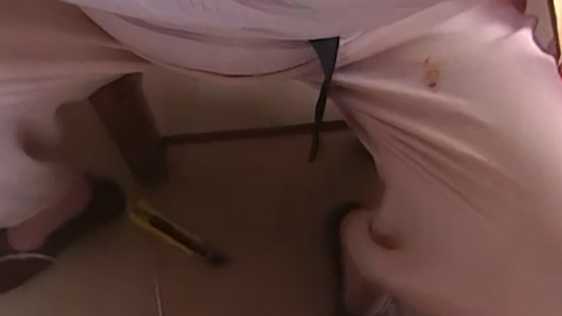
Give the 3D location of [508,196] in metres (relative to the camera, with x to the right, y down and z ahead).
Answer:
(0.150, 0.025, 0.368)

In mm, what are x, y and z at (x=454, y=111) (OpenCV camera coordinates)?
(121, -32, 391)

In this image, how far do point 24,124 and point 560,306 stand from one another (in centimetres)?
46.6

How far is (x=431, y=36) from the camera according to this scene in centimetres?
41.3

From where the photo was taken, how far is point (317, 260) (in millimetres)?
770

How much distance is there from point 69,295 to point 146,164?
0.727 ft

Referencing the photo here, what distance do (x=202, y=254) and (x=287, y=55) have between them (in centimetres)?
45.9

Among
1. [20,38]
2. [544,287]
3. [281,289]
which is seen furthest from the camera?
[281,289]

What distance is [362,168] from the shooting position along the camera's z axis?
2.493 feet

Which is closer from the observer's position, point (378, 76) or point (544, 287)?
point (544, 287)

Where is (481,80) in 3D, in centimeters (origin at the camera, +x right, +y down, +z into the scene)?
(14.1, -5.4, 39.2)

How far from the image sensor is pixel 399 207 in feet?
1.596

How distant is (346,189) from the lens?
0.767 m

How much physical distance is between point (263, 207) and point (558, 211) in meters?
0.500

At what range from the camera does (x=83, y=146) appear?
68.0 centimetres

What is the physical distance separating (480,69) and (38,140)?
443 millimetres

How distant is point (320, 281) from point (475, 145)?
0.424 meters

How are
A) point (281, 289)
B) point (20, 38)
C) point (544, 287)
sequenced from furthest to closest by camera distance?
point (281, 289)
point (20, 38)
point (544, 287)

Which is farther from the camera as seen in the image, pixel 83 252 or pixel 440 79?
pixel 83 252

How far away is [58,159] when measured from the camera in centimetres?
66.2

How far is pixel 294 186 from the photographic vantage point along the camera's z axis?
800mm

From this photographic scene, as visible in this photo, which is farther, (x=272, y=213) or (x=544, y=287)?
(x=272, y=213)

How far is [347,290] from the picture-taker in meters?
0.739
